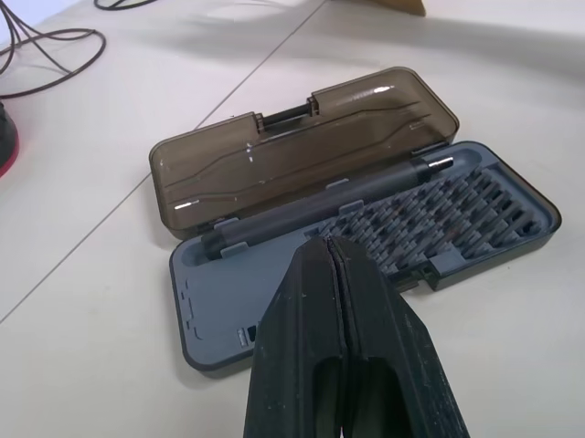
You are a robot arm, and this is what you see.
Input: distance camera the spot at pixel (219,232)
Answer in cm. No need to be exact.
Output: 20 centimetres
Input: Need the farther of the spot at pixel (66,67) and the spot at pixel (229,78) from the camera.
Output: the spot at pixel (66,67)
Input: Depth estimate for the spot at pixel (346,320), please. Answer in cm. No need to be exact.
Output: 6 centimetres
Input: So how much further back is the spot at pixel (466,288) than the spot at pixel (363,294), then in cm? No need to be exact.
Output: 12 centimetres
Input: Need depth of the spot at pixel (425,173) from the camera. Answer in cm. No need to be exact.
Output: 22 centimetres
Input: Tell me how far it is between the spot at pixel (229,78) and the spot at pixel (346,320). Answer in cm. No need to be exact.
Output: 34 centimetres
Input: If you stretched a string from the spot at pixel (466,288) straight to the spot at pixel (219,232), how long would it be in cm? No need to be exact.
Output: 14 centimetres
